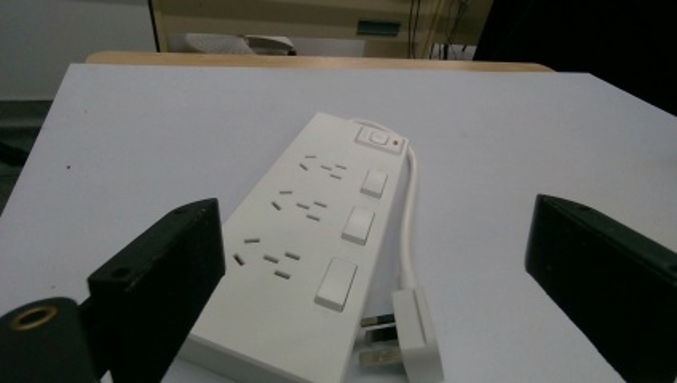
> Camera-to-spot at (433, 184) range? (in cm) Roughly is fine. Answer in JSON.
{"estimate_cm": 29}
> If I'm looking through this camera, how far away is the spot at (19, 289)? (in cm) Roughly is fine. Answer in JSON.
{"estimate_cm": 17}
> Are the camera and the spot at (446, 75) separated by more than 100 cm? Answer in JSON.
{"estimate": false}
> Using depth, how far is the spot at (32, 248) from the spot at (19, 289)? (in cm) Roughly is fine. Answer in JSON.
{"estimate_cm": 3}
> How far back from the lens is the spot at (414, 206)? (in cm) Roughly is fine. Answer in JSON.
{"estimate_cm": 27}
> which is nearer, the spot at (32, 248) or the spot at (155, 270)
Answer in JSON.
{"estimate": "spot at (155, 270)"}
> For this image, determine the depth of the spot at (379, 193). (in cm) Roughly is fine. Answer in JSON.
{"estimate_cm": 23}
